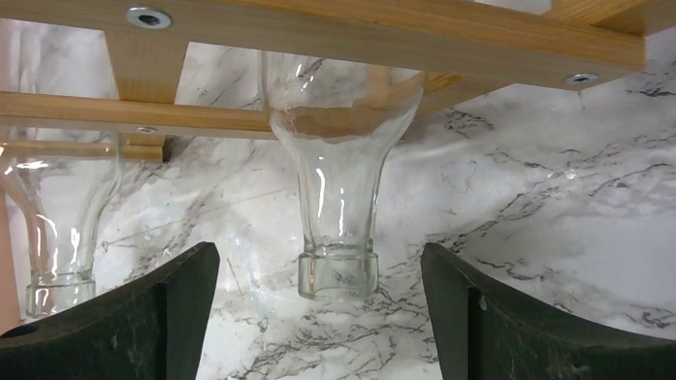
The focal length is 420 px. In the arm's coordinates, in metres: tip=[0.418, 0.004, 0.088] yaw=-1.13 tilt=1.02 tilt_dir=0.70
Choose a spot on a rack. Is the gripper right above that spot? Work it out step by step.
Rack: pixel (286, 8)
Where the gripper would land: (325, 252)
Offset right in the picture ≈ 0.028 m (as if seen from straight overhead; perspective puts the point's pixel left of the landing spot)
Offset up in the picture ≈ 0.045 m
Picture right, in the arm's axes = (cos(yaw), sin(yaw)) = (cos(-1.13), sin(-1.13)) = (0.427, -0.904)
Picture up, in the arm's axes = (-sin(yaw), cos(yaw)) = (0.904, 0.427)
Move = offset right × picture right + offset up × picture up = 0.028 × (0.427, -0.904) + 0.045 × (0.904, 0.427) = (0.053, -0.006) m
Target = tip + move = (0.418, 0.004) + (0.053, -0.006) = (0.471, -0.002) m
Length of the move = √(0.053² + (-0.006)²) = 0.053 m
Lined up (within 0.02 m)? 0.053 ≥ 0.02, so no
